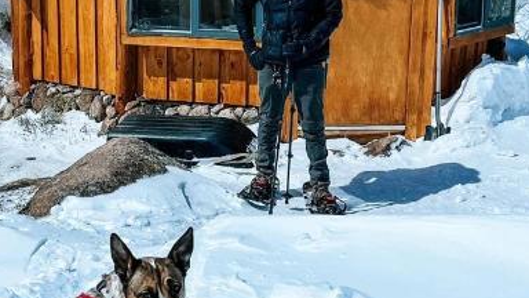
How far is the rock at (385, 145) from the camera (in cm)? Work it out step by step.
Edges: (364, 151), (405, 141)
Actual size ≈ 40.5 cm
Size in pixels = √((405 − 364)² + (151 − 141)²) = 42 px
Focal length ≈ 790 px
Distance from the camera = focal length × actual size / size in pixels = 790 × 40.5 / 42 = 761.8 cm
